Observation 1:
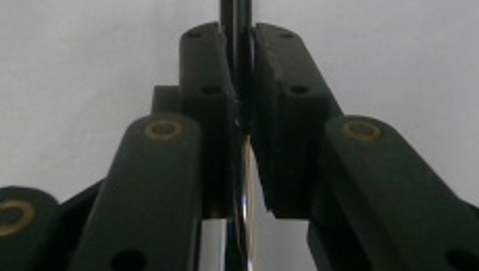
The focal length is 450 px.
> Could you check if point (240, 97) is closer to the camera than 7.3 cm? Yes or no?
No.
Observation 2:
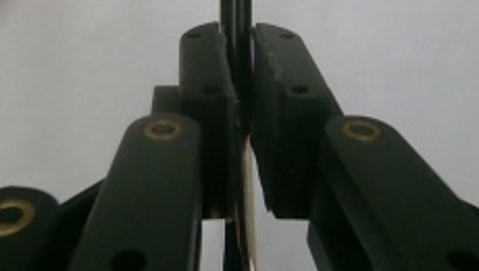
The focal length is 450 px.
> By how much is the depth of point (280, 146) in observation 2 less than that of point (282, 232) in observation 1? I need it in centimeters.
3.6 cm.
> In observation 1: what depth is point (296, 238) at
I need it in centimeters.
12.5 cm.
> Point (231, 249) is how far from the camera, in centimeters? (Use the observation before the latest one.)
9.8 cm.
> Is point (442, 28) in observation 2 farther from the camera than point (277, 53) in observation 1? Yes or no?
Yes.
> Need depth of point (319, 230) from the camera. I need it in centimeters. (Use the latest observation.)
8.6 cm.
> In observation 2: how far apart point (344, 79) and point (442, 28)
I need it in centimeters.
5.2 cm.
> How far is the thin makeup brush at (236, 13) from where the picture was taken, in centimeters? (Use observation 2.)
11.1 cm.
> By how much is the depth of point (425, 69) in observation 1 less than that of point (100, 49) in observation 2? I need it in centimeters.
5.5 cm.
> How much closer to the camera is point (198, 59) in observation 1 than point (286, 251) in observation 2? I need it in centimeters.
8.2 cm.
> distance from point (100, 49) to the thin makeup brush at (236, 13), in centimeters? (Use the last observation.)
9.5 cm.
